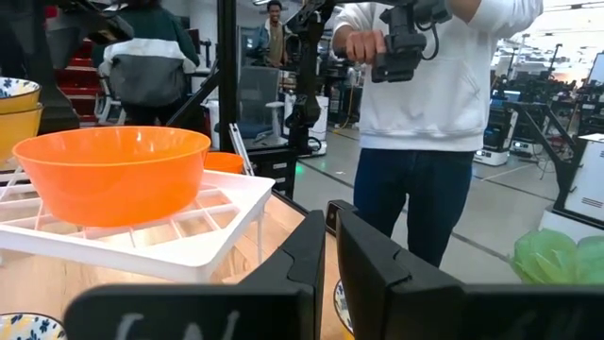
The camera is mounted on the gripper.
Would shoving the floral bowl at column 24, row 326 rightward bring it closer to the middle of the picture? Yes.
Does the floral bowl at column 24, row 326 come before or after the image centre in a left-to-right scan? Before.
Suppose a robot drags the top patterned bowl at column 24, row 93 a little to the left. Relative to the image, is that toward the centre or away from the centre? Away from the centre.
